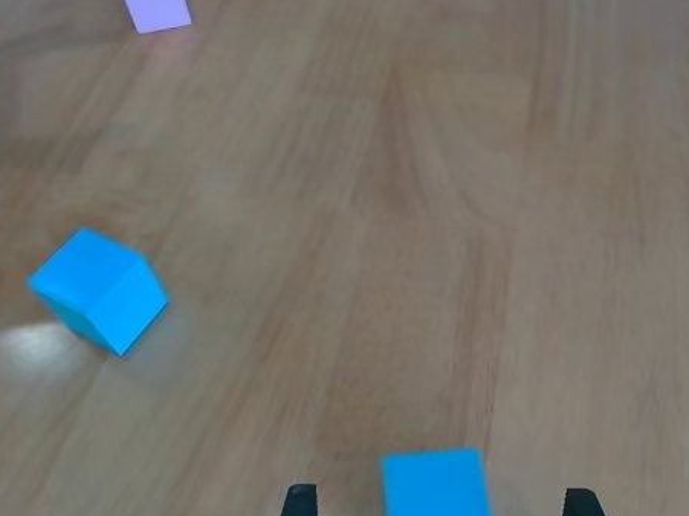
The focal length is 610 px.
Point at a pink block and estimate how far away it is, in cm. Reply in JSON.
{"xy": [156, 2], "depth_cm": 32.6}
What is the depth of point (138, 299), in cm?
22.9
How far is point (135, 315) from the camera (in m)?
0.231
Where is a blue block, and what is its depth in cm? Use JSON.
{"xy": [437, 510], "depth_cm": 17.6}
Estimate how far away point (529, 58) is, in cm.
32.7
